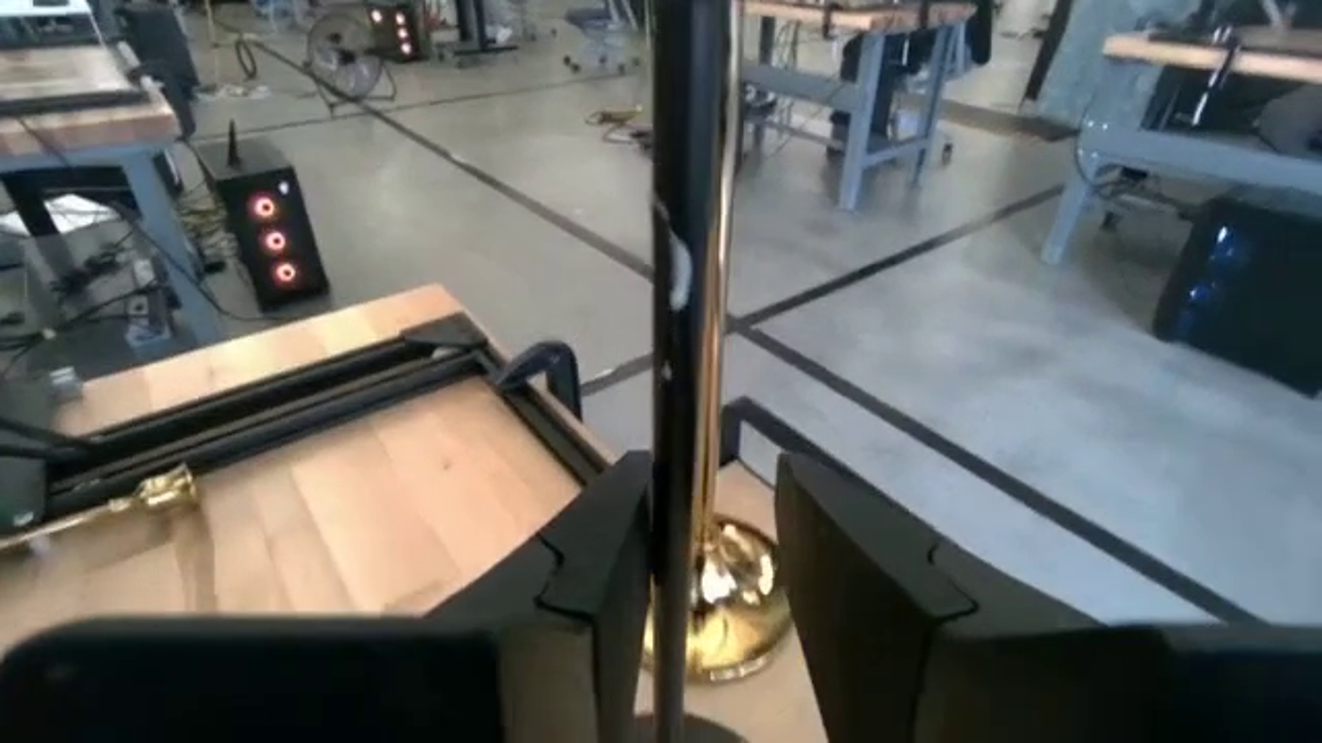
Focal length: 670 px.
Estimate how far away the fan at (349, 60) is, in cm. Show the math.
Real size ≈ 55.8 cm
Opposite edges: (312, 78), (374, 49)
Size in pixels = √((374 - 312)² + (78 - 49)²) = 68 px
Depth = focal length × real size / size in pixels = 670 × 55.8 / 68 = 549.8 cm
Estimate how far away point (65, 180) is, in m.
2.478
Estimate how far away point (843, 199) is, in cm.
321.9
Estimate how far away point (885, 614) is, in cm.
6.8
